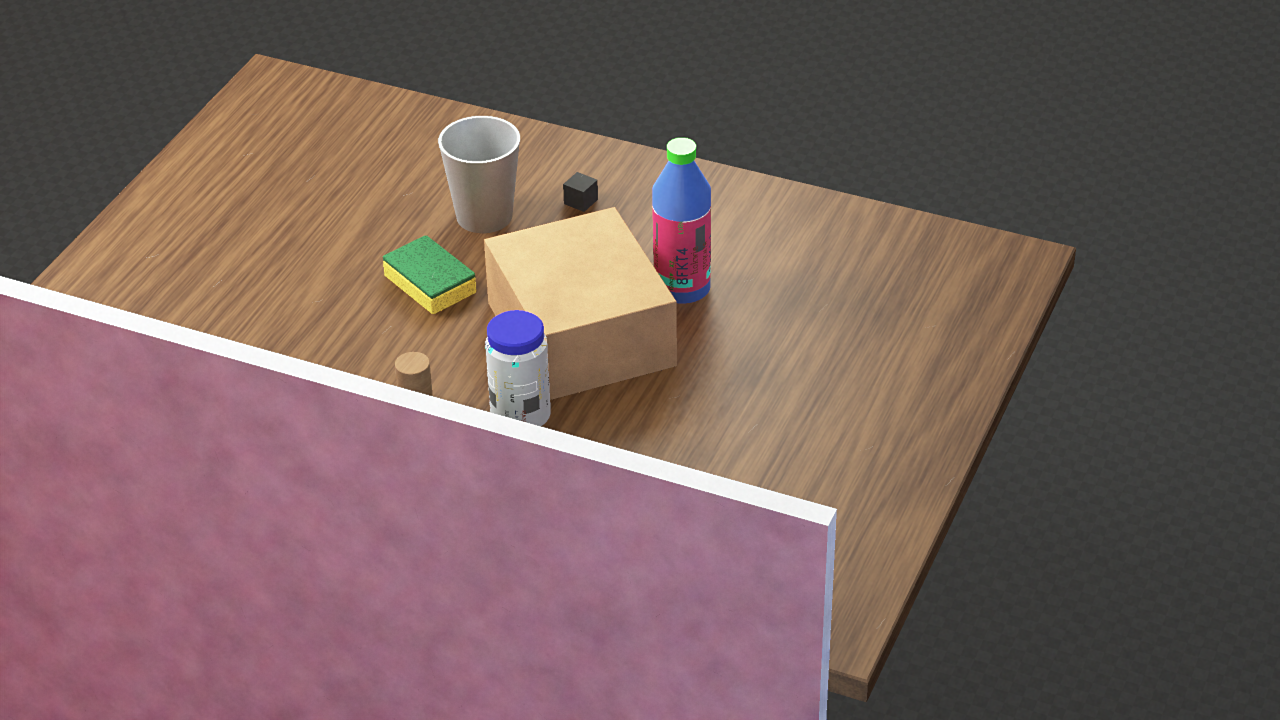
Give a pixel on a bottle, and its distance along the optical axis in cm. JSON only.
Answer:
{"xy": [682, 224], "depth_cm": 262.4}

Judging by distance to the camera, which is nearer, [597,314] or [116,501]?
[116,501]

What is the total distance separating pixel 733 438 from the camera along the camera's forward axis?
252.6cm

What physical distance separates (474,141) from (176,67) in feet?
5.456

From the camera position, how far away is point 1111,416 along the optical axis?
3589 mm

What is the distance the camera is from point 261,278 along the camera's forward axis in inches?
107.76

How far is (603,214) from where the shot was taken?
2.670 metres

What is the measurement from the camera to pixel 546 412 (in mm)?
2533

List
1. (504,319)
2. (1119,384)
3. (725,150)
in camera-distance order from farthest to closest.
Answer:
(725,150) > (1119,384) > (504,319)

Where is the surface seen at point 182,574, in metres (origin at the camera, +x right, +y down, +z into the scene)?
(-0.423, 0.198, 2.302)

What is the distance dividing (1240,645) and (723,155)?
128.1cm

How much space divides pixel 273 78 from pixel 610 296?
2.263 feet

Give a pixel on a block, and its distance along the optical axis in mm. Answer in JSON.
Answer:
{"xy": [580, 191], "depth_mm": 2805}

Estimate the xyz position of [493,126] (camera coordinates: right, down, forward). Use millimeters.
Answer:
(-164, -261, 2784)

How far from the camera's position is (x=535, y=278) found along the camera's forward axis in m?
2.588

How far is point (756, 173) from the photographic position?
287.3cm

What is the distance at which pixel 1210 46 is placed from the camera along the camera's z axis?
4.320m

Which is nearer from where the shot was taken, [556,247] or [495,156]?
[556,247]

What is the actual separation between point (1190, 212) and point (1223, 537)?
2.427 ft
